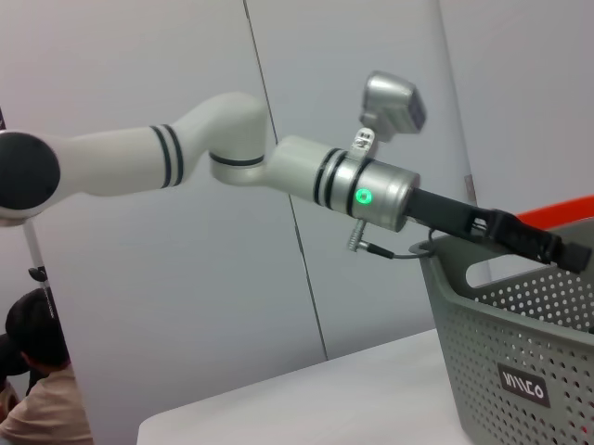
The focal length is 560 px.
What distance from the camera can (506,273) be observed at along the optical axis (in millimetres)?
934

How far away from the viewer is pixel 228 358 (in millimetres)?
916

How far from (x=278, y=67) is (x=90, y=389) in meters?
0.585

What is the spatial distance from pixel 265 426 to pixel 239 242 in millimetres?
316

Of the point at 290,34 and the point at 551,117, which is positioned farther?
the point at 290,34

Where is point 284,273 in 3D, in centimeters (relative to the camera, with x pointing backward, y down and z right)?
(-92.1, 7.9, -3.0)

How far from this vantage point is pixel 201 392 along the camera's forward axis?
912 mm

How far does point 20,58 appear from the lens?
2.767 feet

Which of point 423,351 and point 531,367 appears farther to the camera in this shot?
point 423,351

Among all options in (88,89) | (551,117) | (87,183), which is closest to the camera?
(87,183)

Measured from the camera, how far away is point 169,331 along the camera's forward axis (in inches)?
35.42

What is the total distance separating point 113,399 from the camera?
0.892 metres

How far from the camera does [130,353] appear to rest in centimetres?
89.3

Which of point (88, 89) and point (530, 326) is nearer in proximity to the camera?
point (530, 326)

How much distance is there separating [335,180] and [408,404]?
0.294m

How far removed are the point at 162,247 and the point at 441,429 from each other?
0.507 metres

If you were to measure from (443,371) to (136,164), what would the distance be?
1.529 ft

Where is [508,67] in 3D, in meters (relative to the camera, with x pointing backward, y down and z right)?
(-0.787, -0.219, 0.285)

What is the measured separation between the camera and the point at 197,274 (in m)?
0.902

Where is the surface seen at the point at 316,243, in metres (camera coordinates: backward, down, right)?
(-0.923, 0.030, 0.022)

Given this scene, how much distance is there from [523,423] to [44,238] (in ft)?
2.375

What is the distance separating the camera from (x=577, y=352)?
0.358m

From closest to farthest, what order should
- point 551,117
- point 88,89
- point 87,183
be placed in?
point 87,183
point 551,117
point 88,89
